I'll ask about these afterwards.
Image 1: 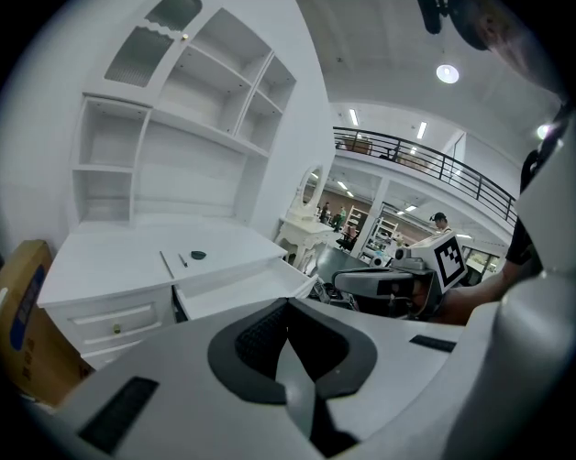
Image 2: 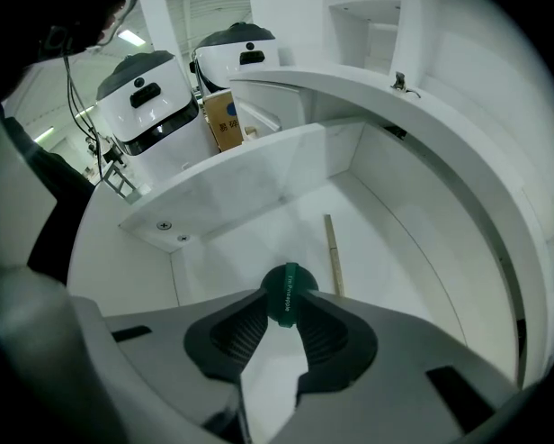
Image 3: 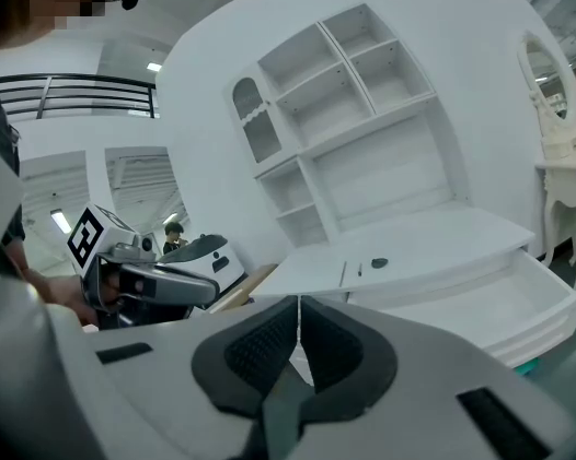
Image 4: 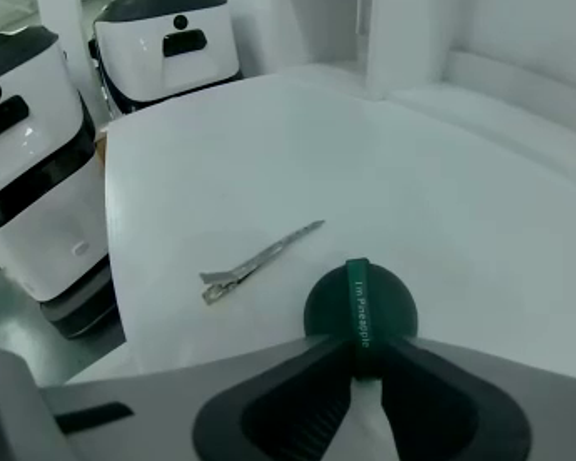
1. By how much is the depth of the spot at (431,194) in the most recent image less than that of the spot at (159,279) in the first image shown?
0.114 m
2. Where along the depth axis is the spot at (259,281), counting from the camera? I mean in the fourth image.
0.151 m
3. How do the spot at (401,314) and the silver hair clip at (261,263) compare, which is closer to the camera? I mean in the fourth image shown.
The spot at (401,314)
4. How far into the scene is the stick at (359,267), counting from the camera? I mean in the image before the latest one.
0.535 m
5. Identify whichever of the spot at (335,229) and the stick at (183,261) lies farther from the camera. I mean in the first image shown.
The spot at (335,229)
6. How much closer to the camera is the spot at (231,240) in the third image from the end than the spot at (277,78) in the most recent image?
0.332 m
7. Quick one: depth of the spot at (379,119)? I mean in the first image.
3.649 m
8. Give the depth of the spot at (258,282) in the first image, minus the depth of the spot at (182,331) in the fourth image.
0.525 m
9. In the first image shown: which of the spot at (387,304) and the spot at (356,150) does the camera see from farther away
The spot at (356,150)
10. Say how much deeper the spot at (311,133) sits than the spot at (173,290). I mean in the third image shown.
0.778 m
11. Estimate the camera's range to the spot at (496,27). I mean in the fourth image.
0.264 m
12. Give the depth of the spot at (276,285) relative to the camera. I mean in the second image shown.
0.119 m
